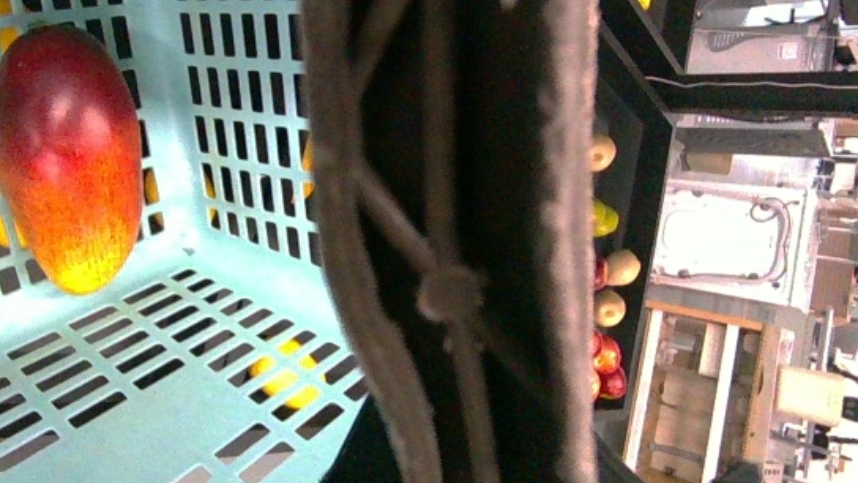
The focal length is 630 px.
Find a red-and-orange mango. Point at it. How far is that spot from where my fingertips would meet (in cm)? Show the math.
Where the fingertips would meet: at (441, 314), depth ≈ 10.2 cm
Red-and-orange mango: at (63, 160), depth ≈ 25.2 cm
Forward = object depth - fingertip depth = 25.2 - 10.2 = 15.0 cm
Right of the fingertips ≈ -13.6 cm
Down from the fingertips ≈ -3.4 cm
Distance = √(forward² + right² + down²) = √(15.0² + (-13.6)² + (-3.4)²) = 20.5 cm
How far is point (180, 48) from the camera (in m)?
0.324
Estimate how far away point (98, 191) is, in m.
0.266
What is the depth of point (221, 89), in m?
0.315
